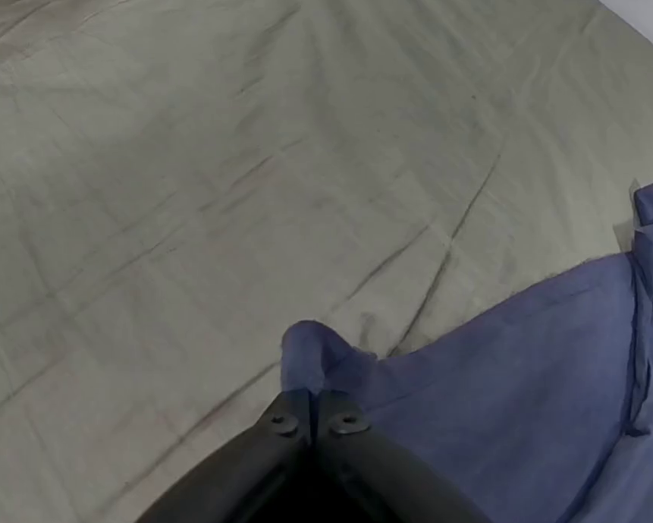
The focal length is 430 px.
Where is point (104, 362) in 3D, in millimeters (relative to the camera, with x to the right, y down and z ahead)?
(-87, 42, 154)

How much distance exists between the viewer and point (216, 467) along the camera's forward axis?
78 mm

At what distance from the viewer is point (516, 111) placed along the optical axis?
32.5 centimetres

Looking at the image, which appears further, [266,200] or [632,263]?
[632,263]

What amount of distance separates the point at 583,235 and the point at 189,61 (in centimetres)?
29.7

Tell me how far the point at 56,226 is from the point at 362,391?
15.4 cm

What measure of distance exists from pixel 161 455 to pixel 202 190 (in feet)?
0.406

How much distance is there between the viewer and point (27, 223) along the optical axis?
0.552 ft

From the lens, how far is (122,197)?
0.189 m

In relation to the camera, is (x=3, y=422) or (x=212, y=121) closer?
(x=3, y=422)

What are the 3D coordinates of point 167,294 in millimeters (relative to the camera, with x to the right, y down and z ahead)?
(-67, 15, 175)

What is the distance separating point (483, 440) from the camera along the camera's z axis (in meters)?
0.181

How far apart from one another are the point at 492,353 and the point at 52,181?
235 millimetres

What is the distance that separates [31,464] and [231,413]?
3.24 inches

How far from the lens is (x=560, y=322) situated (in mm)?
227

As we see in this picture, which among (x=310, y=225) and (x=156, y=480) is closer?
(x=156, y=480)

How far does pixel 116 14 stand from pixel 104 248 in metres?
0.194

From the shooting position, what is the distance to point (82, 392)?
0.146 metres

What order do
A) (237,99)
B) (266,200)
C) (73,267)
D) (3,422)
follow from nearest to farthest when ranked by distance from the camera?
(3,422), (73,267), (266,200), (237,99)

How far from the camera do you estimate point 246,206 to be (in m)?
0.207

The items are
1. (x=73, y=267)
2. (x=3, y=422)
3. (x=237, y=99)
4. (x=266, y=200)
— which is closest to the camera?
(x=3, y=422)

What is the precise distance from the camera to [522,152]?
298 millimetres

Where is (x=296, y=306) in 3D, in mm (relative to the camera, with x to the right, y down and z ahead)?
(-13, 20, 191)
